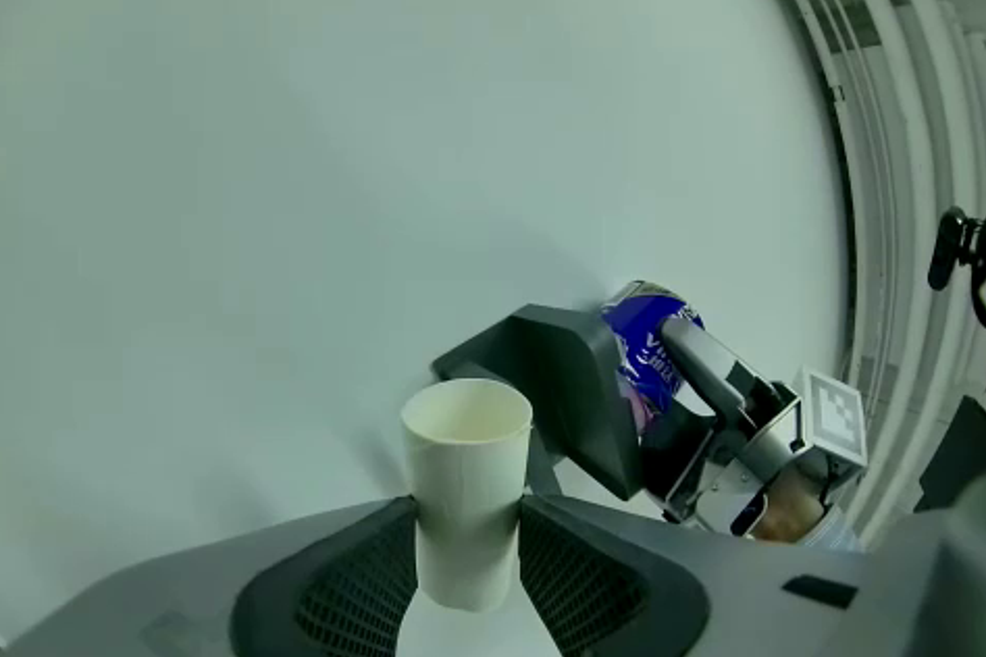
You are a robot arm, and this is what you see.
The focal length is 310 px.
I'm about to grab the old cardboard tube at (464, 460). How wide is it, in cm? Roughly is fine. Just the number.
3

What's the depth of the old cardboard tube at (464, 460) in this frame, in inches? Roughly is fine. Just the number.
3

